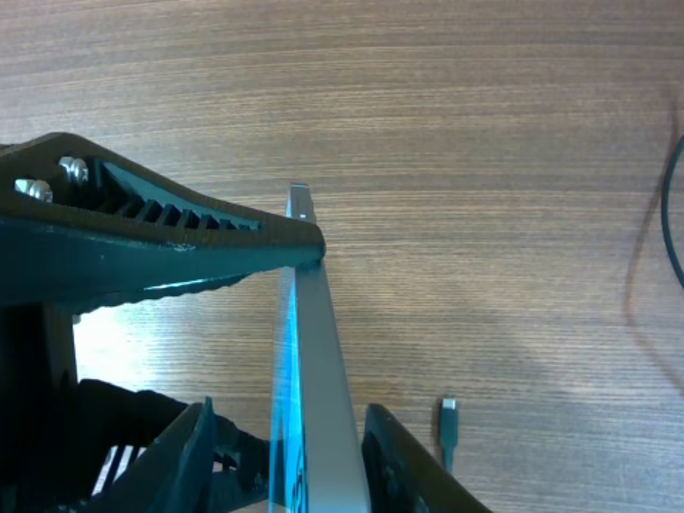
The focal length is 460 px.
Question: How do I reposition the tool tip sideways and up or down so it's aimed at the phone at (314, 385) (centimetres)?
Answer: 0.4 cm to the right and 2.4 cm up

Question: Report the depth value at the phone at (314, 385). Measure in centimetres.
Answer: 7.1 cm

